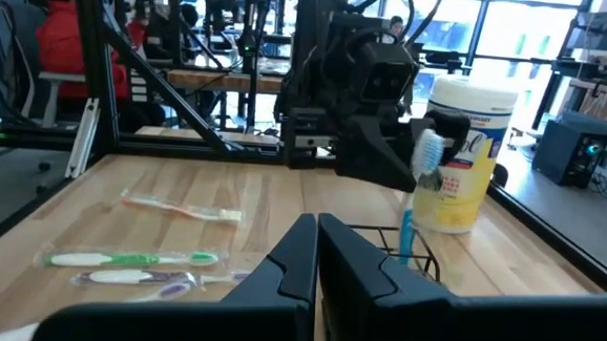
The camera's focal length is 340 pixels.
the point at x=516, y=15 z distance from camera: 4.305 m.
the point at x=15, y=291 camera distance: 0.315 m.
larger camera distance the point at x=546, y=70 or the point at x=360, y=238: The point at x=546, y=70.
depth of the point at x=144, y=298: 0.326 m.
the point at x=427, y=247 depth: 0.447 m.
the point at x=339, y=73 distance from lens: 0.367 m.
